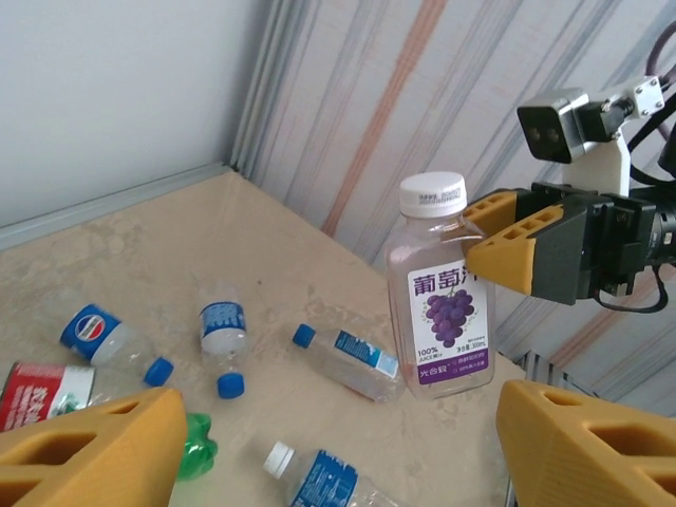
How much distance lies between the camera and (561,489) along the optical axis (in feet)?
0.23

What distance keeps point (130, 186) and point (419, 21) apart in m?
0.60

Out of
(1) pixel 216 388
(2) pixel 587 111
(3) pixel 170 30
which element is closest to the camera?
(2) pixel 587 111

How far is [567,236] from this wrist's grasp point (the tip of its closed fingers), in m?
0.20

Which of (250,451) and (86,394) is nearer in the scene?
(86,394)

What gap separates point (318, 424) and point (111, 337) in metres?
0.26

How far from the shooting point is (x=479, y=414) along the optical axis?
0.62 metres

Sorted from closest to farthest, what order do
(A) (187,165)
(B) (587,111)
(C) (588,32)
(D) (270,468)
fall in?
(B) (587,111) → (D) (270,468) → (C) (588,32) → (A) (187,165)

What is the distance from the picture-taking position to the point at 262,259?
2.312 ft

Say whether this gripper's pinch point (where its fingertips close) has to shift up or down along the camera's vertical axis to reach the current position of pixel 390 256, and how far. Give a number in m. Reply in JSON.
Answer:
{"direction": "up", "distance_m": 0.031}

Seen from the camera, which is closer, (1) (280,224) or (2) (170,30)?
(2) (170,30)

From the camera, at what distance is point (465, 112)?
692 mm

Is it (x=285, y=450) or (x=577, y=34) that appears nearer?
(x=285, y=450)

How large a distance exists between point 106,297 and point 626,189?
0.56 meters

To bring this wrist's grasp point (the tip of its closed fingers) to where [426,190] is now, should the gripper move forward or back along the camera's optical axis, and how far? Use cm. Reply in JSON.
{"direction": "forward", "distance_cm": 14.5}

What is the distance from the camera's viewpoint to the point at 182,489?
399 mm

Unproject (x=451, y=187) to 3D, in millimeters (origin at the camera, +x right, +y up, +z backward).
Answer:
(68, 37, -238)

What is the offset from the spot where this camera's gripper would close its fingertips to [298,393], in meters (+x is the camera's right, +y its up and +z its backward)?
(-0.047, -0.150, -0.437)

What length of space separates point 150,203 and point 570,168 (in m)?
0.64

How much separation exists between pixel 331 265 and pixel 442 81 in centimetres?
37.1

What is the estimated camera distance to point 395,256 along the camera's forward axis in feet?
0.86

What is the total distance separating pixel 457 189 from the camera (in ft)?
0.79

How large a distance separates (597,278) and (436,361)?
0.378ft

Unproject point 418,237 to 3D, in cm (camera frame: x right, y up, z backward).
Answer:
(5.3, 0.8, -25.6)

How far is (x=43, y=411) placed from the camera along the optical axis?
35.3 cm

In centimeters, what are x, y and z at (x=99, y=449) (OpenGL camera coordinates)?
(-3.7, -3.2, -6.5)

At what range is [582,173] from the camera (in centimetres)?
27.6
